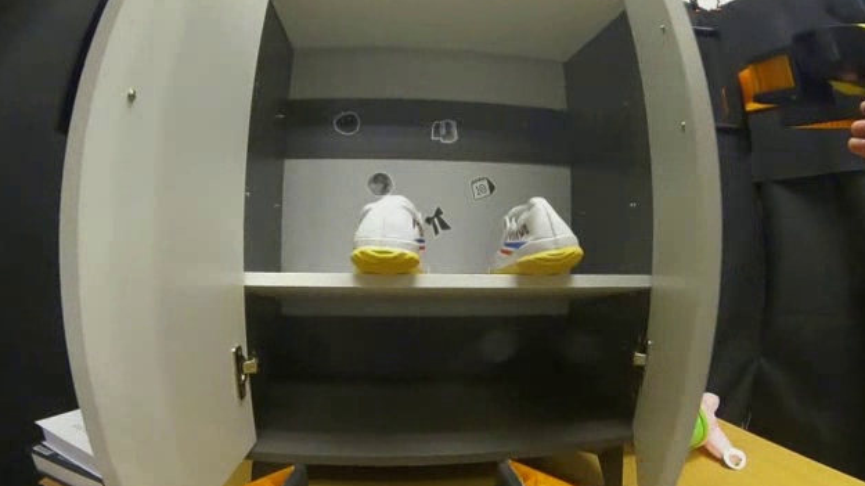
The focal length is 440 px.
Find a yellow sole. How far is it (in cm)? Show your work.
Pixel: (372, 258)
Endpoints: (352, 261), (420, 261)
Apparent span = 420 − 352 = 68 px
Real span ≈ 6.4 cm
Distance = focal length × real span ÷ apparent span = 440 × 6.4 ÷ 68 = 41.4 cm
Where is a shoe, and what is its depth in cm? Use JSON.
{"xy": [539, 248], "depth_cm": 41.3}
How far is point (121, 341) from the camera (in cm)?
21.7
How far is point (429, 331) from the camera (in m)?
0.70
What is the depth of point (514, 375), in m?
0.69
